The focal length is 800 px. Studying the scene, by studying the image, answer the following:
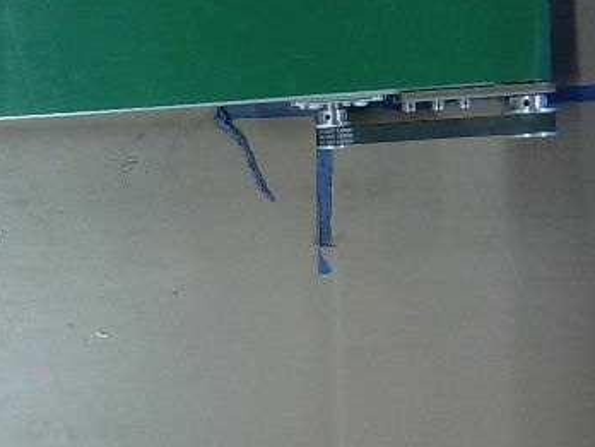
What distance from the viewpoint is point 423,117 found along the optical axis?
1.383 ft

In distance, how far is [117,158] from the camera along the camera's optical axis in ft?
1.553

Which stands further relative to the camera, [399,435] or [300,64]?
[399,435]

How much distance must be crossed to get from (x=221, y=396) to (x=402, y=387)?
112 mm

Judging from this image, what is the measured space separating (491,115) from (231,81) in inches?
5.27

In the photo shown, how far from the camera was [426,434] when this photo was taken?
0.502 metres

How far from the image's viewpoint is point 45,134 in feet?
1.541

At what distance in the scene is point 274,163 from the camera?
0.478 metres

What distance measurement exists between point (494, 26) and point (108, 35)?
0.195 m

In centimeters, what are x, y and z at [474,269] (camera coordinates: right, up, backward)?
(10.7, -2.8, -49.2)

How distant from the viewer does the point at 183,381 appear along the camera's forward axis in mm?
492

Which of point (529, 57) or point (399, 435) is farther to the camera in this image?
point (399, 435)

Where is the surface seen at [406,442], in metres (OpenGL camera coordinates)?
(0.067, -0.136, -0.503)

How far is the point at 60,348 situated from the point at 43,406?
0.039 metres

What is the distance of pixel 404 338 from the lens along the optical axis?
19.48 inches

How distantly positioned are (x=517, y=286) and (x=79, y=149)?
278 millimetres

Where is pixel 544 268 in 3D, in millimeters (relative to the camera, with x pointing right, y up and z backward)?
(149, -27, -494)

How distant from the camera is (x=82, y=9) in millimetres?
395

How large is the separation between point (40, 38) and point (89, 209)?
0.387 ft

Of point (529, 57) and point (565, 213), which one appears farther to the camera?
point (565, 213)

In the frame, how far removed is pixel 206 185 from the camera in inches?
18.82
